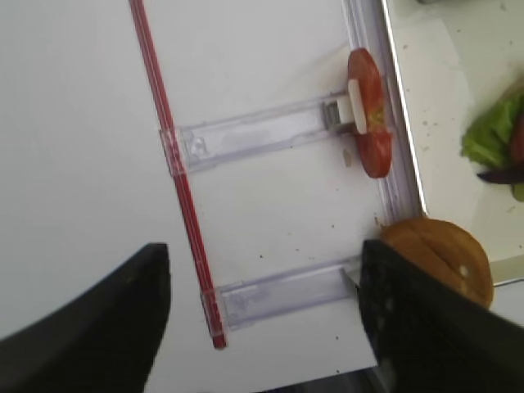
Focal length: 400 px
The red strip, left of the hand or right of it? left
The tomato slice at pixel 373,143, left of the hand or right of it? right
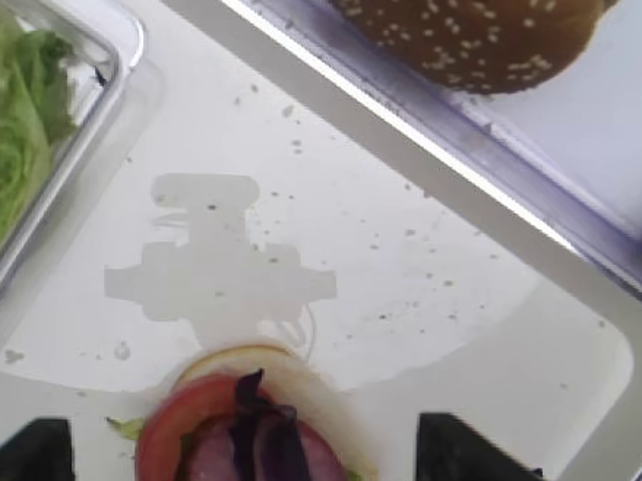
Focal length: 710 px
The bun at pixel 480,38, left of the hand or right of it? right
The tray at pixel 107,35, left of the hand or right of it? left
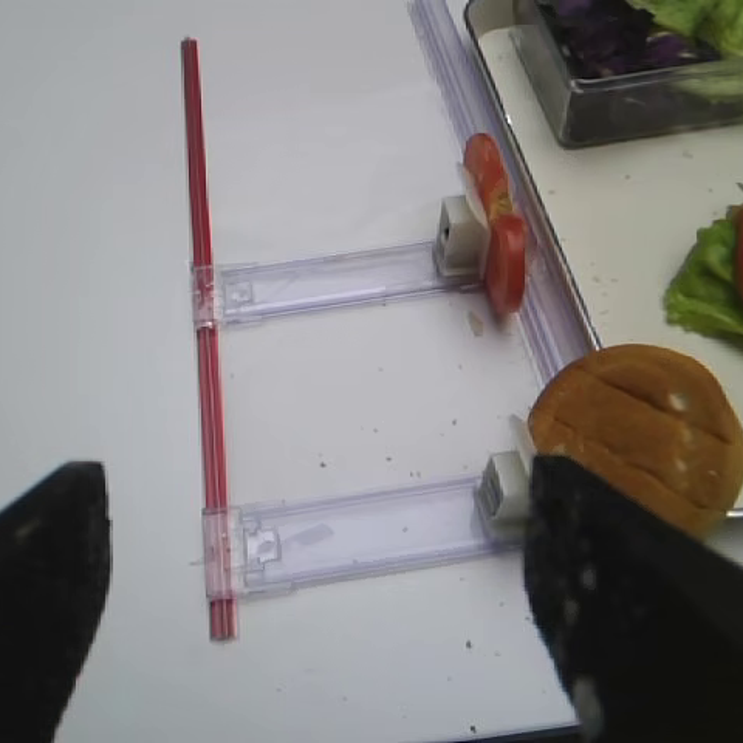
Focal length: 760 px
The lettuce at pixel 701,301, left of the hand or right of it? right
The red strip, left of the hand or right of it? left
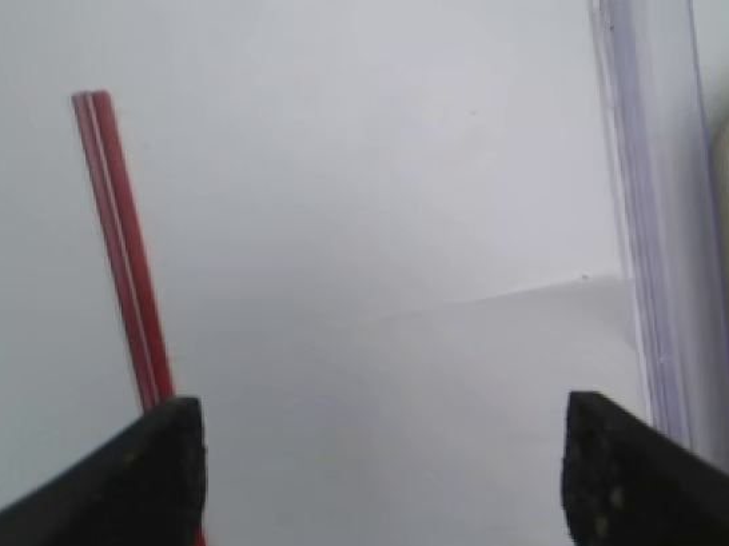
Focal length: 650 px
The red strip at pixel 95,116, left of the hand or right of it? left
